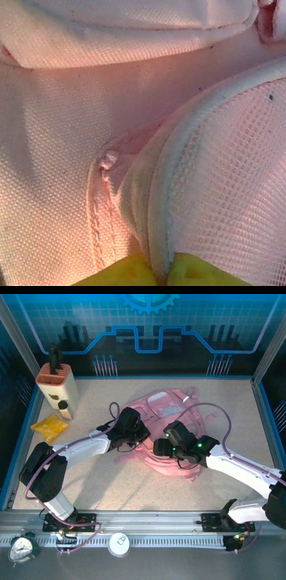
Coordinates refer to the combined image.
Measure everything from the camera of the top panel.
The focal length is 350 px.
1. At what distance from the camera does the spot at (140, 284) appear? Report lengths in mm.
73 millimeters from the camera.
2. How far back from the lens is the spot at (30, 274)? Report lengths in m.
The depth is 0.104 meters.
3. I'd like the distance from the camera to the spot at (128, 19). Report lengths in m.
The depth is 0.102 meters.
